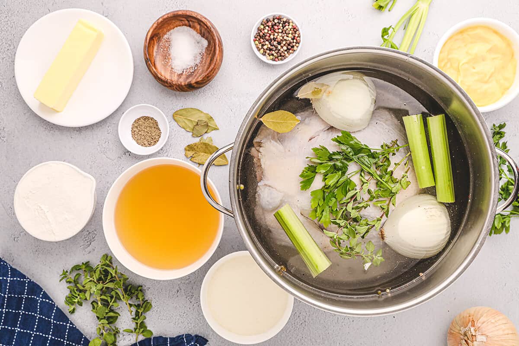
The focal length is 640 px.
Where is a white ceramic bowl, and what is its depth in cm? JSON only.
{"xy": [119, 245], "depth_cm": 82.8}
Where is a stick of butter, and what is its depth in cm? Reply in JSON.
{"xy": [69, 65], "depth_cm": 84.2}
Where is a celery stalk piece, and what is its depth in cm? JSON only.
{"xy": [440, 158], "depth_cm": 71.9}
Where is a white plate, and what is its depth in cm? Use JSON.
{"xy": [94, 80], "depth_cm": 86.7}
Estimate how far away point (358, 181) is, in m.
0.704
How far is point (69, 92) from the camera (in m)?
0.857
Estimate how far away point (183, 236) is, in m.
0.837
